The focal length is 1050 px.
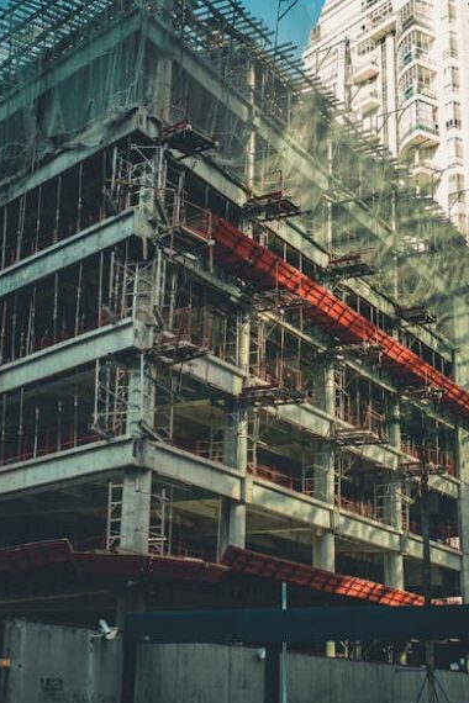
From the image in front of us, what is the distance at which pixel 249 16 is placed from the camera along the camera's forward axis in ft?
151

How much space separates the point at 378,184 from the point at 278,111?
11.1m

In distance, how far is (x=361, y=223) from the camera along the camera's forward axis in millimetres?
59208

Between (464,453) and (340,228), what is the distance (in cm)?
1999

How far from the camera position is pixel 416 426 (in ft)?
218

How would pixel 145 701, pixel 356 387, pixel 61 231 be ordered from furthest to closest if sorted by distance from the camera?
pixel 356 387
pixel 61 231
pixel 145 701

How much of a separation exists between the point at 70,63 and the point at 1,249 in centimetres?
1004

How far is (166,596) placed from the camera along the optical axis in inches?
1684

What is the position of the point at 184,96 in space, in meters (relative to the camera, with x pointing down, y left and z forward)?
(-11.17, 2.20, 45.49)

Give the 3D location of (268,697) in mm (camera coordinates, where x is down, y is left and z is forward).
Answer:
(6993, -700, 22234)

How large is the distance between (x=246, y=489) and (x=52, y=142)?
17515 millimetres

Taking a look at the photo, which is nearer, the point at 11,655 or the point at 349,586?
the point at 11,655

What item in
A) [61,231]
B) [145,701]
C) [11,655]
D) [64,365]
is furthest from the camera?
[61,231]

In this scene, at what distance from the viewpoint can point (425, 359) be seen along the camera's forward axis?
70567 millimetres

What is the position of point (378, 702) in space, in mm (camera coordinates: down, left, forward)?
(11626, -4805, 36363)

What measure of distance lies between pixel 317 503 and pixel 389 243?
18.7m

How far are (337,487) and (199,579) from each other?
679 inches

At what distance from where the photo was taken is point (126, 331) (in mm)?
40570

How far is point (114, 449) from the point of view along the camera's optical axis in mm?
39824

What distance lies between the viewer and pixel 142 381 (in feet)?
131

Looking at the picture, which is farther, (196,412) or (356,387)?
(356,387)

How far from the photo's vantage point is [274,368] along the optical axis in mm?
53659

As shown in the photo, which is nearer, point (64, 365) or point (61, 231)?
point (64, 365)
